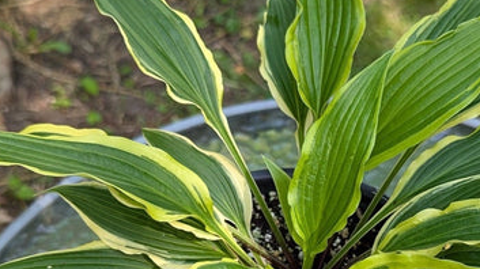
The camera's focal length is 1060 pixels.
What's the camera's distance to the plant stem seen at (252, 184)?
1. 76.9 cm
2. 48.4 cm
1

Ignore everything else; how wide is the plant stem seen at (252, 184), in centimeters?
0.7 cm

